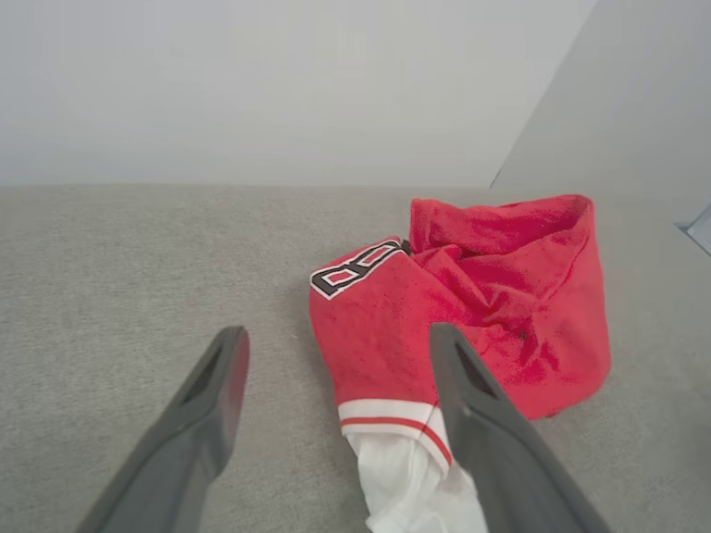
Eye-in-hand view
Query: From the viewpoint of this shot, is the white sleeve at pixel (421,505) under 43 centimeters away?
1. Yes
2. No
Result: 1
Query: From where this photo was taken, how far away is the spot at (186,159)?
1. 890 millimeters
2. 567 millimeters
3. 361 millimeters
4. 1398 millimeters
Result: 2
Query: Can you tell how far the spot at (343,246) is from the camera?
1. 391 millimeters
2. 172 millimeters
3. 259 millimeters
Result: 1
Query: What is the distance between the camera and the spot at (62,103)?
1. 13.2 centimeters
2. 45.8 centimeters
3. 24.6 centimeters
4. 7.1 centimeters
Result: 2
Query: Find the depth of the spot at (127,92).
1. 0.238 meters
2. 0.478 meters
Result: 2
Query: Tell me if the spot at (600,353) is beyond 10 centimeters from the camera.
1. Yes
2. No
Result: 1
